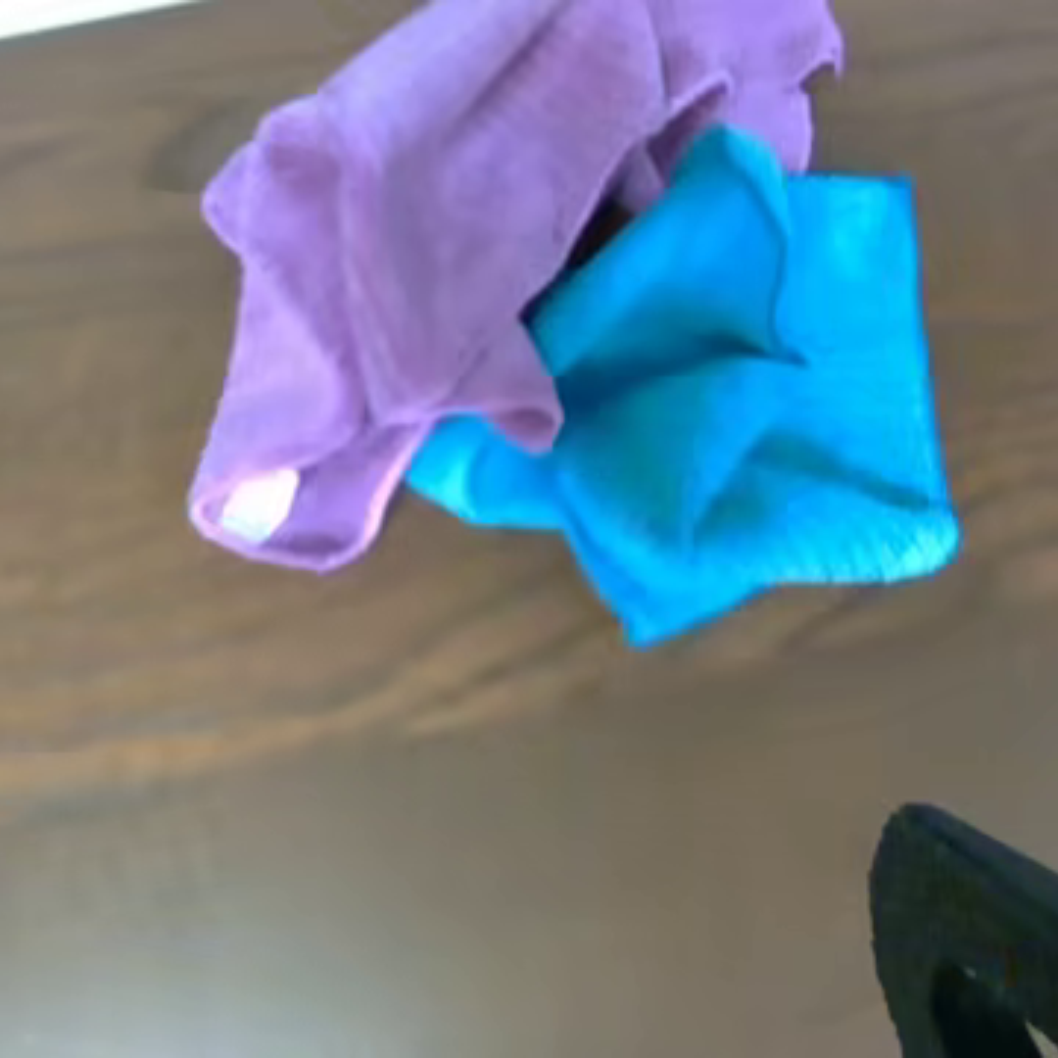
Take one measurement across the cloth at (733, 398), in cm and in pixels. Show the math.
True size ~ 15.8 cm
Opposite edges: (582, 272), (937, 567)
Size in pixels = sqrt((937 - 582)**2 + (567 - 272)**2) = 462 px
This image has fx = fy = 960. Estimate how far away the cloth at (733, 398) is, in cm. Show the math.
Distance = focal length * true size / size in pixels = 960 * 15.8 / 462 = 32.8 cm
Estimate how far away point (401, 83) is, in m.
0.315
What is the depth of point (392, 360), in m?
0.305
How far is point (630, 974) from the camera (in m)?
0.315
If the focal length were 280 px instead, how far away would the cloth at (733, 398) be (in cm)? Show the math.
Distance = focal length * true size / size in pixels = 280 * 15.8 / 462 = 9.6 cm
